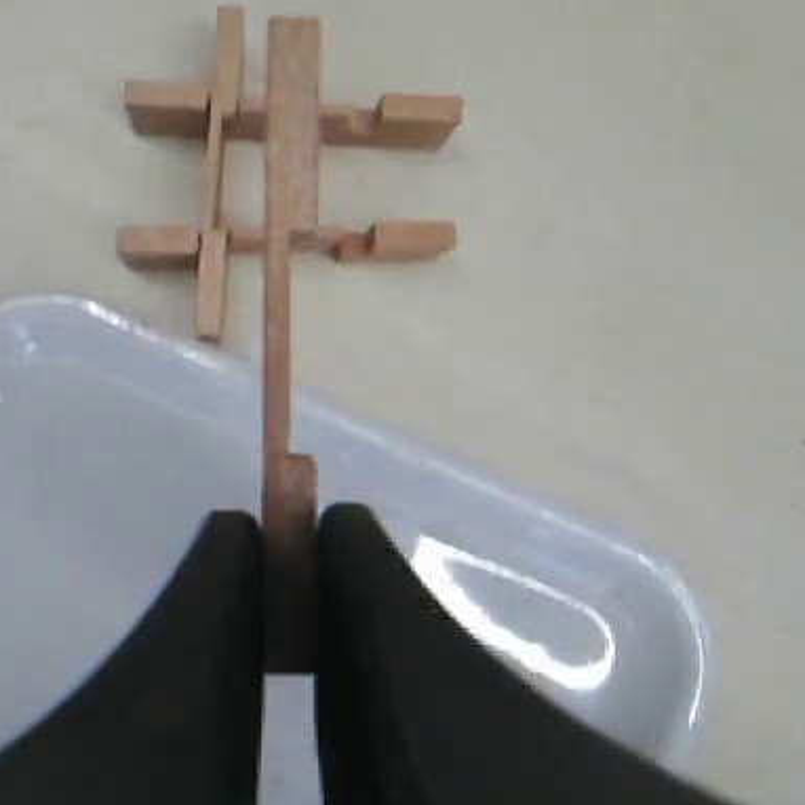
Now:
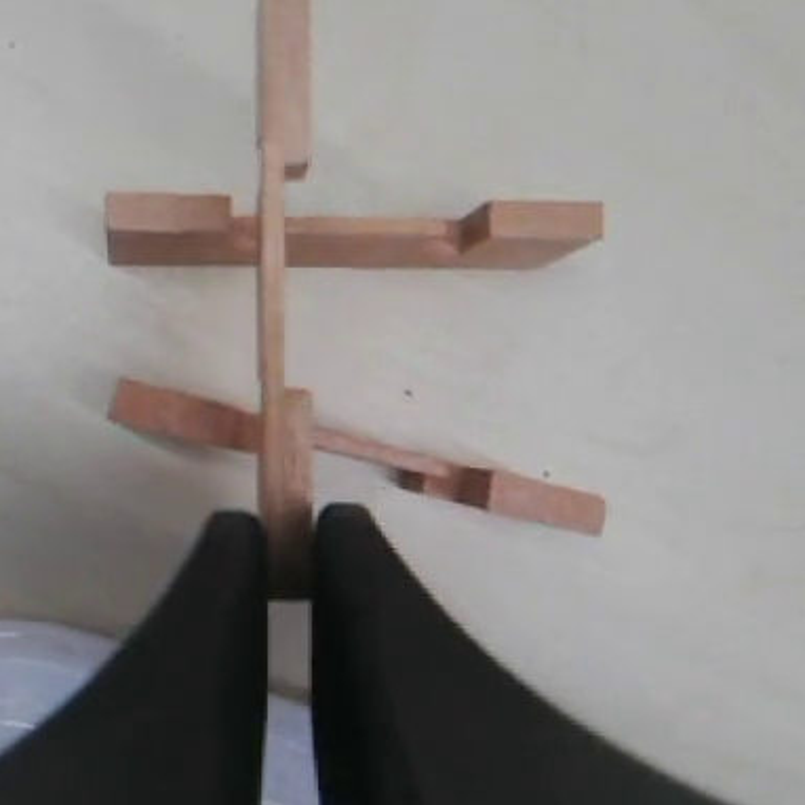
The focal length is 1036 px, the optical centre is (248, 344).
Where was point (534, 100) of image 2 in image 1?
out of view
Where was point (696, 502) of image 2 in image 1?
[555, 286]
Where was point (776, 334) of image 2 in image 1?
[632, 172]
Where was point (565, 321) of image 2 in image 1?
[472, 149]
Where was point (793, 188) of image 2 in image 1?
[658, 68]
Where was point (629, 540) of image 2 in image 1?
[501, 307]
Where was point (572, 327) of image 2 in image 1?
[476, 154]
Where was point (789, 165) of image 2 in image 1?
[657, 51]
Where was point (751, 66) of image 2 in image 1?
out of view
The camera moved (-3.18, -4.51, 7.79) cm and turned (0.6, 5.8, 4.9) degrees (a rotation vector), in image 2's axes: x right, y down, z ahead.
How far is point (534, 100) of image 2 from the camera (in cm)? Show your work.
In image 1: out of view, so can't triangulate
Depth by eye ≈ 19.0 cm
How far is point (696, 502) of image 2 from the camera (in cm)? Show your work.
In image 1: (555, 286)
Lens distortion: small
With the camera's turn undone = (555, 286) rotated by (-0.6, -5.8, -4.9) degrees = (438, 277)
Disparity in x = 438 - 696 = -258 px
Pixels from centre = 438 - 248 = 190 px
Depth = (focal length × move right - pixels from centre × move ahead) / disparity = (1036 × (-3.18) - 190 × 7.79) / (-258) = (-3294.48 - 1480.1) / (-258) = -4774.58 / (-258) = 18.5 cm
